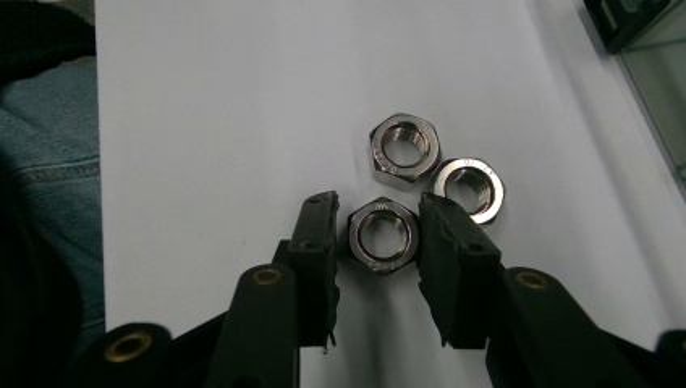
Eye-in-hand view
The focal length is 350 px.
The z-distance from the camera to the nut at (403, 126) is 11.3 centimetres.
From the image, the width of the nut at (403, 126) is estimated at 2.1 centimetres.
